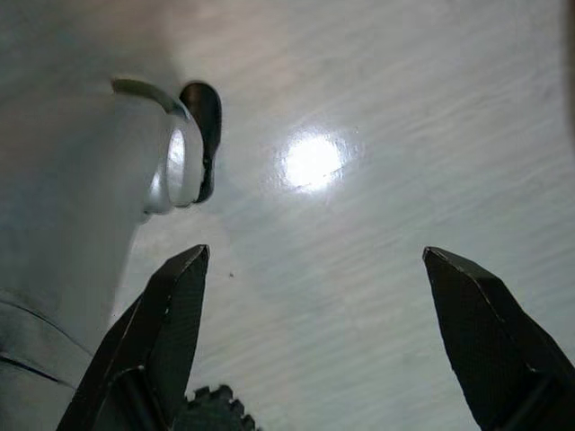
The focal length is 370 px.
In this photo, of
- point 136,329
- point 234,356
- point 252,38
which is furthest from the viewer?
point 234,356

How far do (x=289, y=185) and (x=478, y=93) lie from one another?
332 mm

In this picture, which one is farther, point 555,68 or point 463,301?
point 555,68

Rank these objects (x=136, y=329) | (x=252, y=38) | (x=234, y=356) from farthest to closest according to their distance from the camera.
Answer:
1. (x=234, y=356)
2. (x=252, y=38)
3. (x=136, y=329)

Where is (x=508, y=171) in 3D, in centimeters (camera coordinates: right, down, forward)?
(37.5, -6.4, 61.7)

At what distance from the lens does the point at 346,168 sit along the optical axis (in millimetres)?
600

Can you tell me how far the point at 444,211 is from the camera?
632 mm

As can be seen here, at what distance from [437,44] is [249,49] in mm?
282

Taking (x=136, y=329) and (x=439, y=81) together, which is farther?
(x=439, y=81)

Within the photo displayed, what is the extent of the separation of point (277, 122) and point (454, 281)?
0.504 meters

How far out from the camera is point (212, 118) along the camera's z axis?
55.5 centimetres

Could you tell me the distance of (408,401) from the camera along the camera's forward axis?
2.581 ft

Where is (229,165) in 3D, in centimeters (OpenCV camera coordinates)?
(-9.4, -7.1, 58.5)

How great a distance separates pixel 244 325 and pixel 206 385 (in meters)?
0.157

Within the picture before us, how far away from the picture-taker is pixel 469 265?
95mm

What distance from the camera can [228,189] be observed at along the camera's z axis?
0.594 meters

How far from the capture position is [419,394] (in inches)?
30.72

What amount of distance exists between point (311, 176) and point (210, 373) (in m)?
0.426

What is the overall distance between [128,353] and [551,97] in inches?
28.21

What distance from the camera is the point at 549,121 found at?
1.955ft

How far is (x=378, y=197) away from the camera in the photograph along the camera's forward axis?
2.027 feet

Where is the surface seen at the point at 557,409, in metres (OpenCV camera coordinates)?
(0.051, 0.038, 0.069)

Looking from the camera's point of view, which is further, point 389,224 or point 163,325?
point 389,224
